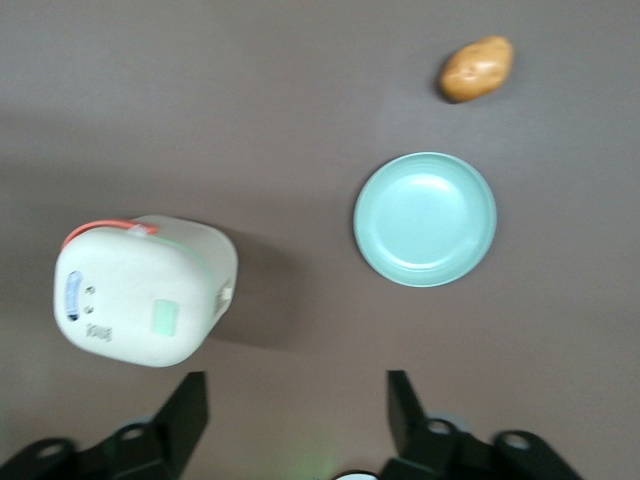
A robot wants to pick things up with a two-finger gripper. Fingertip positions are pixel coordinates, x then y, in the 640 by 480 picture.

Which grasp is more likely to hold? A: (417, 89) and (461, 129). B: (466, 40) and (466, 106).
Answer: B

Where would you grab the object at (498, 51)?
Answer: [[464, 40], [484, 103]]

